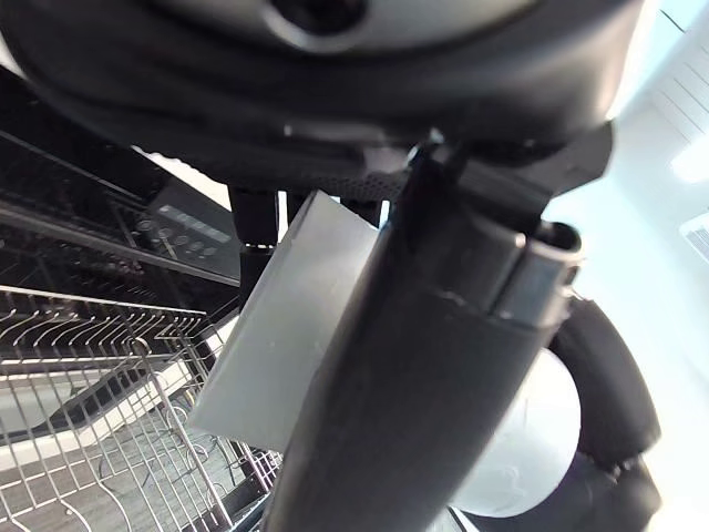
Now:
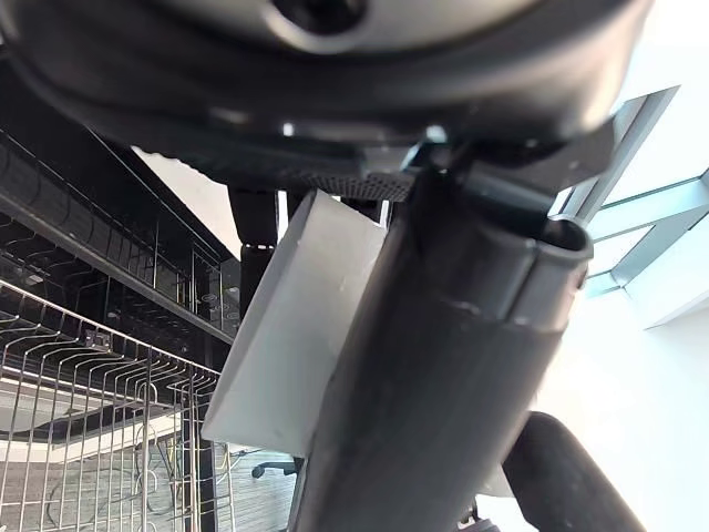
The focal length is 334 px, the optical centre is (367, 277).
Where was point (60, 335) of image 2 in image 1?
[16, 317]
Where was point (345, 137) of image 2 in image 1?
on the gripper
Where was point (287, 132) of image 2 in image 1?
on the gripper
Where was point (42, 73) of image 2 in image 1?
on the gripper
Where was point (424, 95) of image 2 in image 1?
on the gripper
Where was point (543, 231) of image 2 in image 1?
on the gripper
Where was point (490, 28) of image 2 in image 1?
on the gripper
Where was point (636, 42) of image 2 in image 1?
on the gripper
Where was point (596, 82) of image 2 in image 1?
on the gripper
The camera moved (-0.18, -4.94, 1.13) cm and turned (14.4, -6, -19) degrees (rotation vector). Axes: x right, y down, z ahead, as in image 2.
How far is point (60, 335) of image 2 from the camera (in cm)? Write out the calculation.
Match in image 1: (16, 317)
Lens distortion: small
Corrected for the turn = (16, 317) rotated by (-14.4, 6, 19) degrees = (69, 291)
Parallax in y = 291 - 335 = -44 px
Pixels from centre = 291 - 277 = 14 px
Depth = (focal length × move down - pixels from centre × move ahead) / parallax = (334 × (-4.94) - 14 × 1.13) / (-44) = (-1649.96 - 15.82) / (-44) = -1665.78 / (-44) = 37.9 cm
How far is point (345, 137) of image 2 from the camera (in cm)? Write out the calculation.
Match in image 1: it moves with the camera, so can't triangulate
Estimated depth ≈ 5.1 cm
